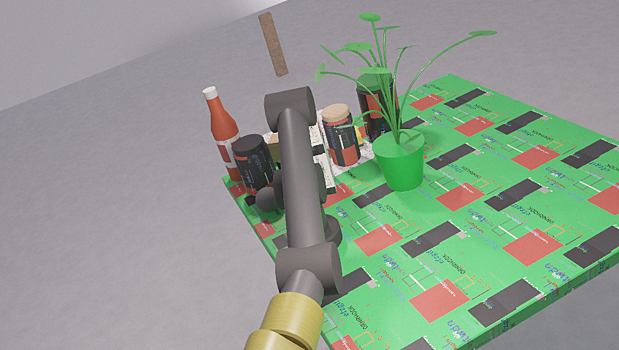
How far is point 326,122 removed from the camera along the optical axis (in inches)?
44.95

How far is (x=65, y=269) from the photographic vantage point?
99.15 inches

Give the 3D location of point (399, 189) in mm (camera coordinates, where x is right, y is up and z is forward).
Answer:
(182, -29, 1063)

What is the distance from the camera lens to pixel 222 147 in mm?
1214

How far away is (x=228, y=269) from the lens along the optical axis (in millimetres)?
2211

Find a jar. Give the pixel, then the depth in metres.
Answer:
[254, 162], 1.130 metres

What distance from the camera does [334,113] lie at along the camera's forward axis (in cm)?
113.3

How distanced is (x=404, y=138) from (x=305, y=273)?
45.0 centimetres

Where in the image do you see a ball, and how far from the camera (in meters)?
(266, 200), 1.089 meters

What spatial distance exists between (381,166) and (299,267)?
402 millimetres

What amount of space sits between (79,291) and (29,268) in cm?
44.5

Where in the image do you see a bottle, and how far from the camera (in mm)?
[223, 131], 1188 mm

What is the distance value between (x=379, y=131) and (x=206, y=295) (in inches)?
47.97

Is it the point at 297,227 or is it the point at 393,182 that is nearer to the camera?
the point at 297,227

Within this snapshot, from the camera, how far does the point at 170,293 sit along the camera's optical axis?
217.9 cm

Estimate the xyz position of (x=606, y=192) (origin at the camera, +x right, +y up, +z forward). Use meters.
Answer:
(0.516, -0.031, 0.915)

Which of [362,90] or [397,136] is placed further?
[362,90]

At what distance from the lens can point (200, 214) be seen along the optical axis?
261.2cm

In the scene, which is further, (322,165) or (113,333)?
(113,333)

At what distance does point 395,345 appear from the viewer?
2.513 feet
